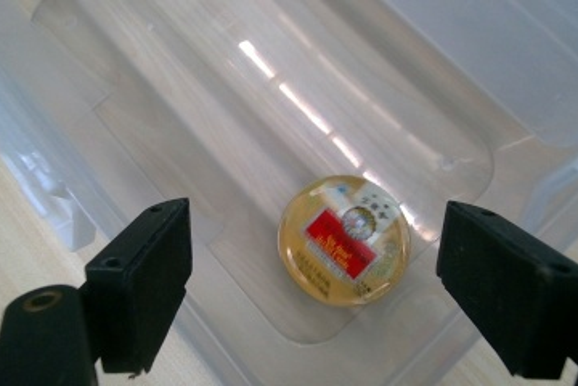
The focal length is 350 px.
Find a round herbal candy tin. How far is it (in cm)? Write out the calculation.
Position in the image: (344, 229)
Endpoints: (298, 194), (391, 287)
Span in pixels = √((391 - 298)² + (287 - 194)²) = 132 px
Actual span ≈ 6.5 cm
Distance = focal length · actual span / span in pixels = 350 · 6.5 / 132 = 17.2 cm
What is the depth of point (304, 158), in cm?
22.4
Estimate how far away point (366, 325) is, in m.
0.20
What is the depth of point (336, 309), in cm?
20.6
